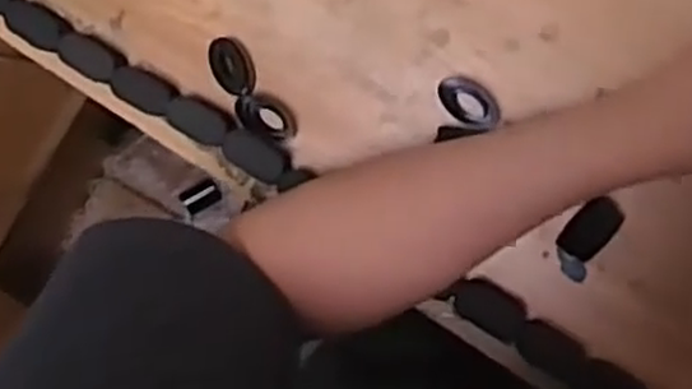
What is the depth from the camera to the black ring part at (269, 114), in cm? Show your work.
Edges: (235, 102), (297, 127)
True span across the line of sight ≈ 3.7 cm
Span in the image = √((297 − 235)² + (127 − 102)²) = 67 px
Focal length ≈ 890 px
Depth = focal length × true span / span in the image = 890 × 3.7 / 67 = 49.1 cm
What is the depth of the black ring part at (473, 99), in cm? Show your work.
Edges: (445, 78), (494, 127)
True span across the line of sight ≈ 3.7 cm
Span in the image = √((494 − 445)² + (127 − 78)²) = 69 px
Depth = focal length × true span / span in the image = 890 × 3.7 / 69 = 47.7 cm
